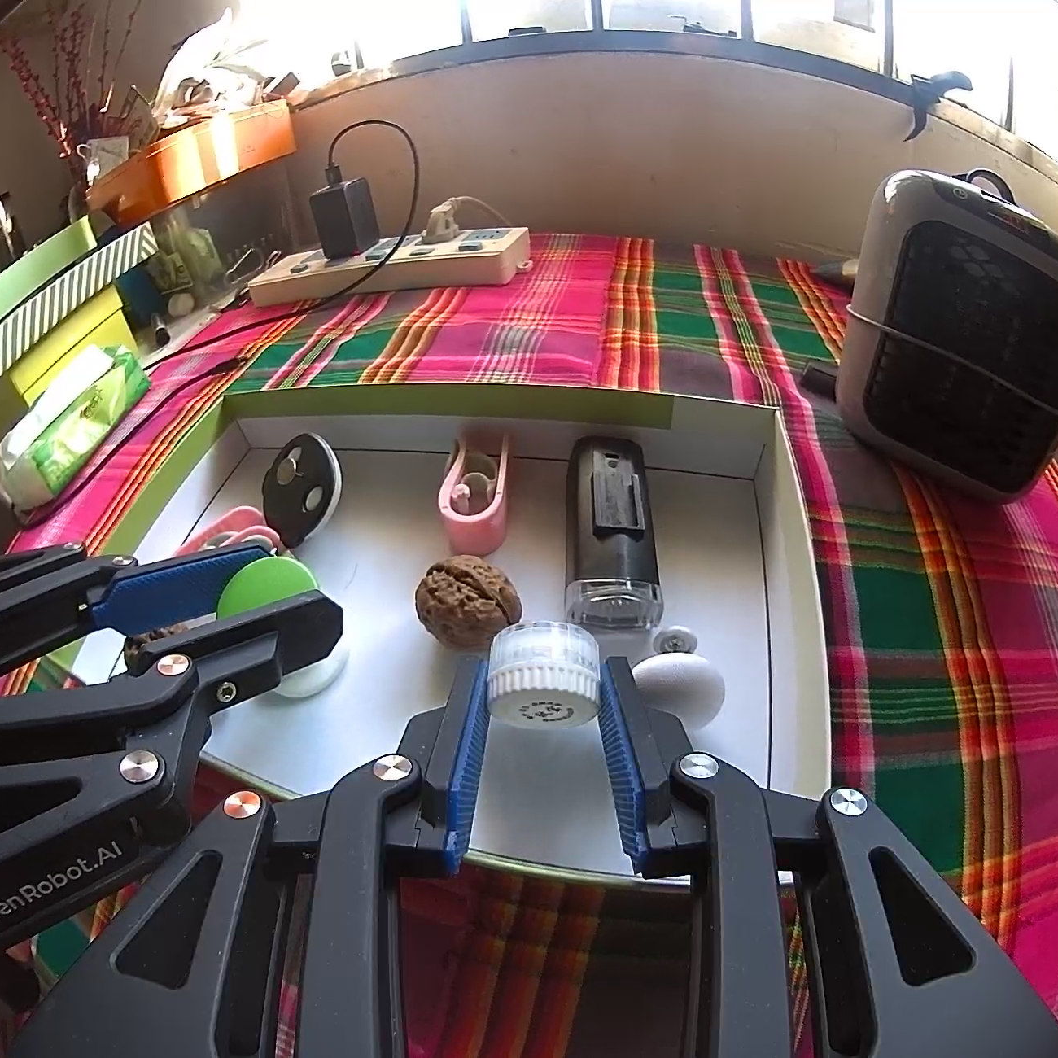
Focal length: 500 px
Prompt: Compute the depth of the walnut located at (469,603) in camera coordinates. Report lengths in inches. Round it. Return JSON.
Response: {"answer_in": 5}

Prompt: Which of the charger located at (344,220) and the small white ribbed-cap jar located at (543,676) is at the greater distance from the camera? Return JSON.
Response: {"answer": "charger"}

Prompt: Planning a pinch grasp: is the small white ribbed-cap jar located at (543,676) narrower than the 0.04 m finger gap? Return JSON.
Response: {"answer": true}

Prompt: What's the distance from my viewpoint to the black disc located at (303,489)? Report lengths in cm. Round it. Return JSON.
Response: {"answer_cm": 17}

